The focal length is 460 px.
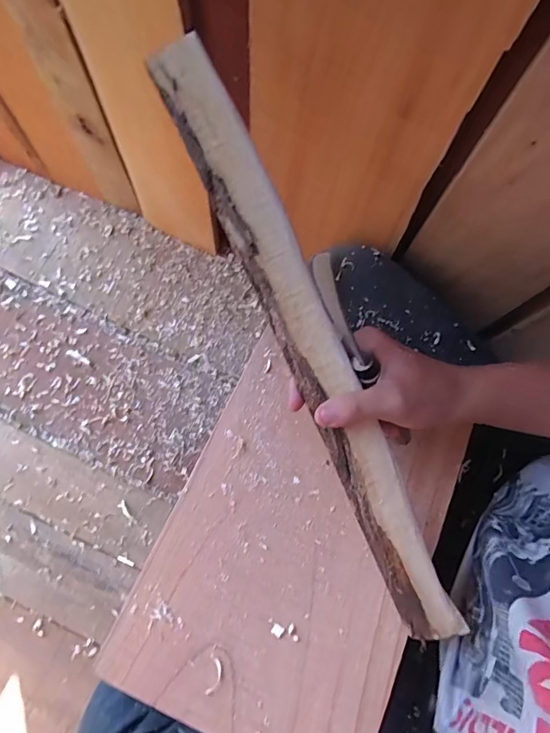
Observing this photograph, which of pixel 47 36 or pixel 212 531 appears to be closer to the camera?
pixel 212 531

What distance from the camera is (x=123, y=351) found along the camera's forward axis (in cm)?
63.5

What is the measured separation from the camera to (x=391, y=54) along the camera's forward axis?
299 millimetres

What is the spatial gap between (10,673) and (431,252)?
2.185ft

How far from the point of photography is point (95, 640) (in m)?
0.55

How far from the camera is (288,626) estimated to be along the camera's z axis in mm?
348

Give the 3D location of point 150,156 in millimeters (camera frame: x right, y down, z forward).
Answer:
(-140, -236, 516)

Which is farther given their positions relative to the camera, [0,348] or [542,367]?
[0,348]

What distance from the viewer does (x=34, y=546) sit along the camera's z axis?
571 mm

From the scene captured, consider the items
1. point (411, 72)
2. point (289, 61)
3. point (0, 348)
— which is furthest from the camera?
point (0, 348)

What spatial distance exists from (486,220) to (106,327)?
48.8 cm

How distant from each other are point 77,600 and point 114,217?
51.7 cm

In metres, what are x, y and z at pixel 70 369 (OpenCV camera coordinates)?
(-0.279, 0.004, 0.628)

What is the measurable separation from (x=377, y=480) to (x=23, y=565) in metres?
0.48

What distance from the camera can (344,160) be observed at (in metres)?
0.40

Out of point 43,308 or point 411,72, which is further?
point 43,308

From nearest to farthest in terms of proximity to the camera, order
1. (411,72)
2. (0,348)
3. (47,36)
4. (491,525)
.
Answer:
1. (411,72)
2. (491,525)
3. (47,36)
4. (0,348)

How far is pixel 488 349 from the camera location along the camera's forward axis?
0.50 meters

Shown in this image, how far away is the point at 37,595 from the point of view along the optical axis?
0.56m

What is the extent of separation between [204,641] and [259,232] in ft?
0.98

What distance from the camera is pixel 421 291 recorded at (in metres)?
0.47

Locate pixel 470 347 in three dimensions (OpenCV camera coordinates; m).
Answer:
(0.197, -0.020, 0.462)

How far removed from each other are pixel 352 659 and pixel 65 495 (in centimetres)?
40.9
